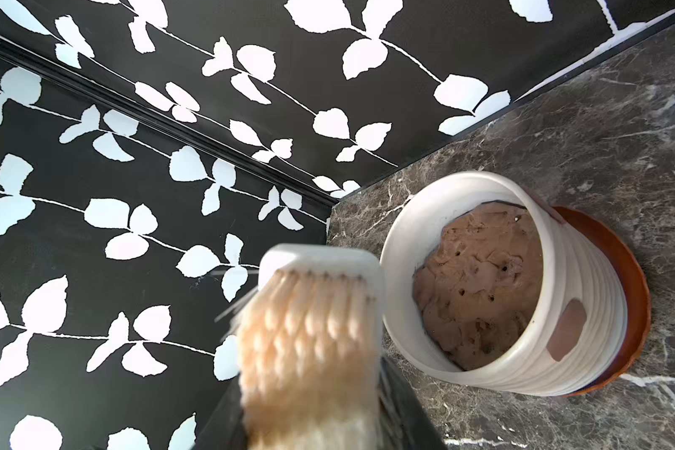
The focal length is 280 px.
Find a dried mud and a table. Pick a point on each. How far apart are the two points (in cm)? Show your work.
Dried mud: pixel (567, 328), depth ≈ 22.0 cm
Table: pixel (636, 99), depth ≈ 34.7 cm
Gap in the image plane ≈ 29.0 cm
Depth gap = 34.7 − 22.0 = 12.7 cm
Straight-line distance = √(gap in the image plane² + depth gap²) = √(29.0² + 12.7²) = 31.7 cm
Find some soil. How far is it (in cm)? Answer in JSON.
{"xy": [476, 288], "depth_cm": 31.8}
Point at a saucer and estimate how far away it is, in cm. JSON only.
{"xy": [636, 292], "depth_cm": 27.3}
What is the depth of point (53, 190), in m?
0.614
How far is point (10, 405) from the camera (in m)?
0.513
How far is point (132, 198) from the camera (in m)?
0.688
